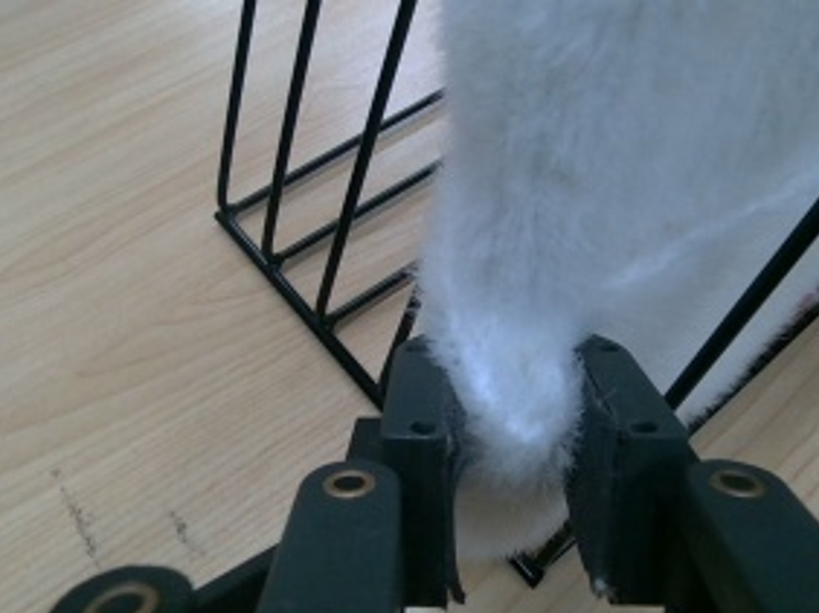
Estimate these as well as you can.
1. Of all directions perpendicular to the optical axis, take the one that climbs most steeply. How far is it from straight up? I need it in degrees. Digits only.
54
